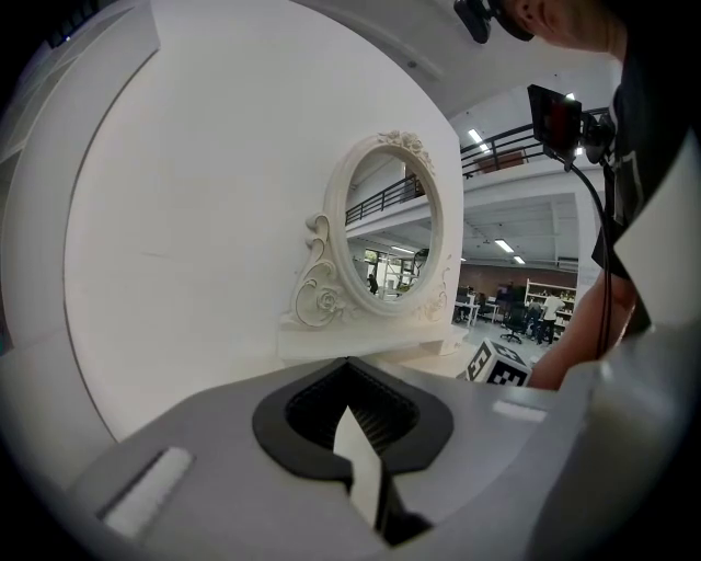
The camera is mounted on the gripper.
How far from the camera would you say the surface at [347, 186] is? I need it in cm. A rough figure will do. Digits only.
44
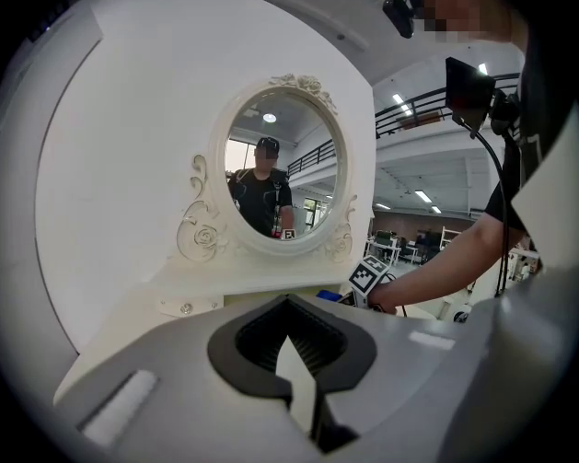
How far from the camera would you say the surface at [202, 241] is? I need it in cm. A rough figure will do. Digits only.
35
